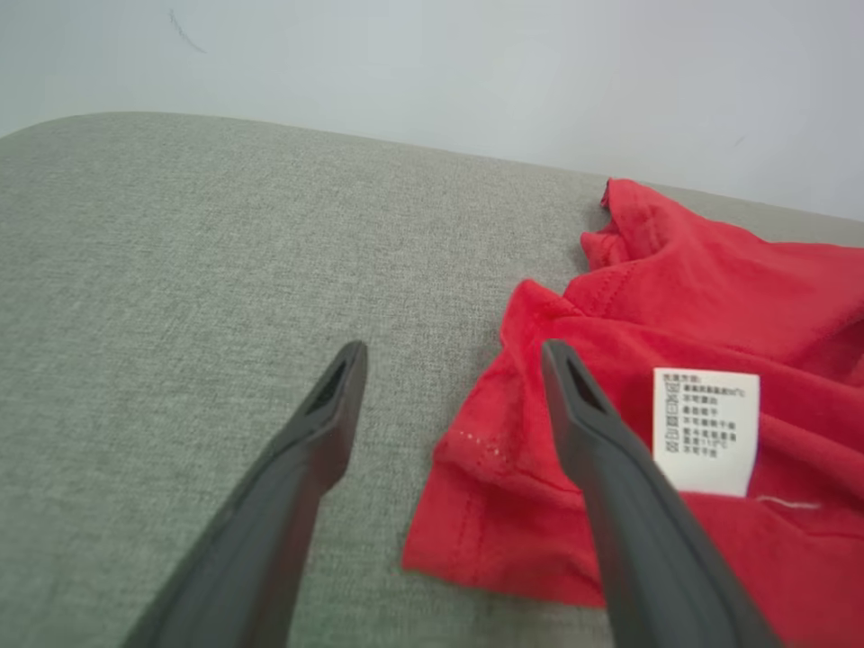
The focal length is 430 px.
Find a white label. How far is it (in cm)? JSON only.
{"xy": [706, 429], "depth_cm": 11.1}
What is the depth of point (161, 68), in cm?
42.4
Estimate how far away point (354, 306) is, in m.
0.17
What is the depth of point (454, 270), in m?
0.19
